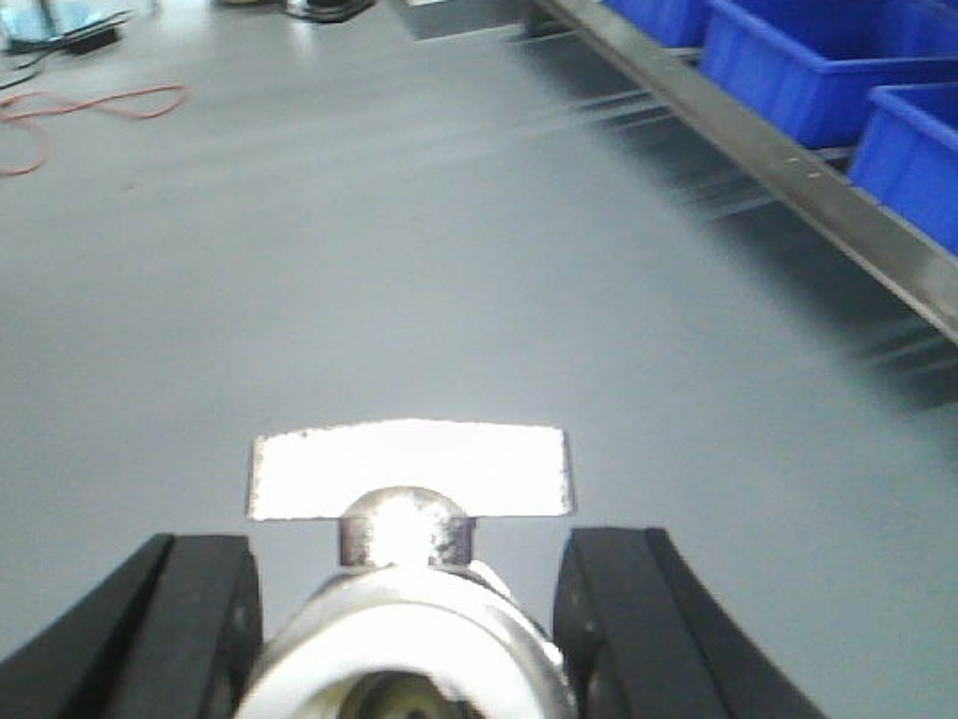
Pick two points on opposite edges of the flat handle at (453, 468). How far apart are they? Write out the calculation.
Real size ≈ 5.5 cm
Edge pixels: (251, 471), (567, 467)
Apparent size = √((567 − 251)² + (471 − 467)²) = 316 px
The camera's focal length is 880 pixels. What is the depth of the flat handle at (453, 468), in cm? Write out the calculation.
Depth = focal length × real size / apparent size = 880 × 5.5 / 316 = 15.3 cm
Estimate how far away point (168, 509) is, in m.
1.490
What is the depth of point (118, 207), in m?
2.345
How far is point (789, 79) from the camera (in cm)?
155.3
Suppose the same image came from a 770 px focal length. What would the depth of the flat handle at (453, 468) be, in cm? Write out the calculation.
Depth = focal length × real size / apparent size = 770 × 5.5 / 316 = 13.4 cm
